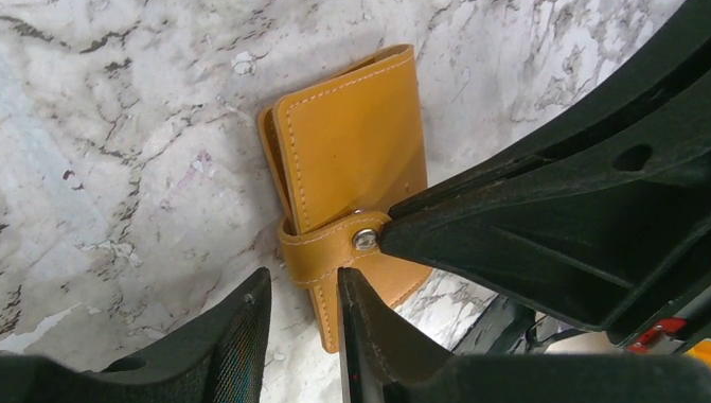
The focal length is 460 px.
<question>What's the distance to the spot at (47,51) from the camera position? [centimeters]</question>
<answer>10.5 cm</answer>
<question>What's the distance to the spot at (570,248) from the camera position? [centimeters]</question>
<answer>15.4 cm</answer>
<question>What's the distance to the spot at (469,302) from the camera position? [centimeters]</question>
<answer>30.0 cm</answer>
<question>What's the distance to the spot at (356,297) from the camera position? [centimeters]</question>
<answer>11.2 cm</answer>
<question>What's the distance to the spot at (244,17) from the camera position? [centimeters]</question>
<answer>14.0 cm</answer>
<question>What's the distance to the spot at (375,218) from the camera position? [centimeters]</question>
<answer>16.6 cm</answer>
